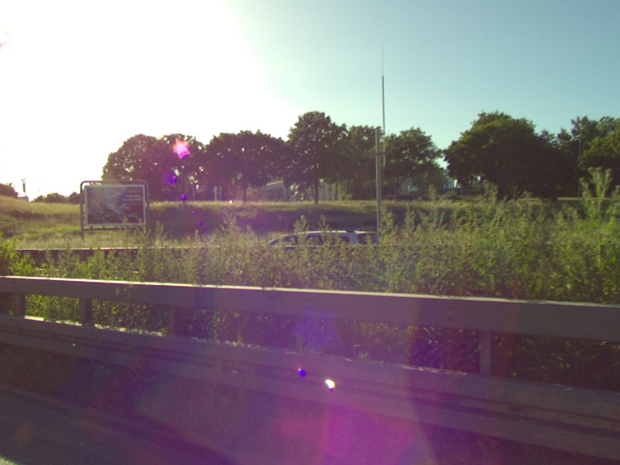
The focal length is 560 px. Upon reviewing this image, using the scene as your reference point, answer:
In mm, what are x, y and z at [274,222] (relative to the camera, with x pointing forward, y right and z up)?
(68516, -4455, 1235)

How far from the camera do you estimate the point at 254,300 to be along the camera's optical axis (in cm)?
424

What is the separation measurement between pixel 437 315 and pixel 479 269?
2.13ft

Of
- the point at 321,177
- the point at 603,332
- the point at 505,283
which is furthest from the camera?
the point at 321,177

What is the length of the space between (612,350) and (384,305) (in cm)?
141

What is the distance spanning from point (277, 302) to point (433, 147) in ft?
246

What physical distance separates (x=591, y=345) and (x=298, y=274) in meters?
2.29

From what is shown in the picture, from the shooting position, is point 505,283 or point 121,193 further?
point 121,193

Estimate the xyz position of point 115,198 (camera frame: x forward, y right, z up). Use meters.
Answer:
(67.16, -24.22, 4.18)

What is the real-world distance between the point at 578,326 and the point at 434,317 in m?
0.76

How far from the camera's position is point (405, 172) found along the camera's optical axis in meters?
73.7

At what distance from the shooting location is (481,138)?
7048 cm

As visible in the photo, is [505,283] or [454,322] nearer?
[454,322]

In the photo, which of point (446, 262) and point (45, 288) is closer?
point (446, 262)

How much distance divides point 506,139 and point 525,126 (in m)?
5.38

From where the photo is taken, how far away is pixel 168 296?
470 centimetres

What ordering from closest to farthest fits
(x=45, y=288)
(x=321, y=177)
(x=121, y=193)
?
1. (x=45, y=288)
2. (x=121, y=193)
3. (x=321, y=177)

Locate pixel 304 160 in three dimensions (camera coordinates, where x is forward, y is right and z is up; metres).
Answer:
(80.51, -0.96, 9.87)

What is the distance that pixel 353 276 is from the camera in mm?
5126

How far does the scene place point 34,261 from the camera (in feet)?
25.8

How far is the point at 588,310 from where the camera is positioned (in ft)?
10.5

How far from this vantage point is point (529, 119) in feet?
236

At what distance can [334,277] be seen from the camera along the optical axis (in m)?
4.92
